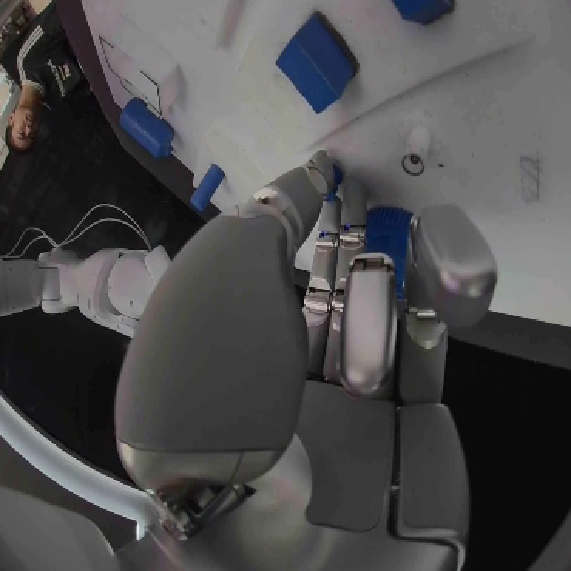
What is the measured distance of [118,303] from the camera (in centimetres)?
24.1

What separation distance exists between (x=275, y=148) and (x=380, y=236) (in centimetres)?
8.4

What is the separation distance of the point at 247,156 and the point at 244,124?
1.20 inches

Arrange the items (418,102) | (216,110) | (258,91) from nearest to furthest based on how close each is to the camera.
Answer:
(418,102), (258,91), (216,110)

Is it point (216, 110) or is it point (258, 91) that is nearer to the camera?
point (258, 91)

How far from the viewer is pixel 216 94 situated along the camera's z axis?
4.43 inches

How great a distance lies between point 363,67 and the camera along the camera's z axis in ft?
0.170

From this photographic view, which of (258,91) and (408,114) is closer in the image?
(408,114)

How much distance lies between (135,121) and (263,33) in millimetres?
190

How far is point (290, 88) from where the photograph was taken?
7.6cm

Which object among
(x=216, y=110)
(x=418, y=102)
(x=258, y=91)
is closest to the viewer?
(x=418, y=102)

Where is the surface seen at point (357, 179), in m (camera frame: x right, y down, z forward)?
(0.042, -0.049, 0.111)

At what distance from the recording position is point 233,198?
22.4 cm

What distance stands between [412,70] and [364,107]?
23mm

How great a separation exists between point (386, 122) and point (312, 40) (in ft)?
0.145

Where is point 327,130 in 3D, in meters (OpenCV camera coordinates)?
(0.020, -0.057, 0.085)

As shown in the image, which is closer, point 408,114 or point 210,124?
point 408,114

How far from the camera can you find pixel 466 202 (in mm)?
74

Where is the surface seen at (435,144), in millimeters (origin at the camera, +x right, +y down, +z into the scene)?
(63, -45, 64)

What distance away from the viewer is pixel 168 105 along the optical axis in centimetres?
12.8

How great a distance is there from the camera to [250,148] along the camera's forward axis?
145mm

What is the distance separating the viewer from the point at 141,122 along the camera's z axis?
160 millimetres

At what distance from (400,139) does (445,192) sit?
0.031 m
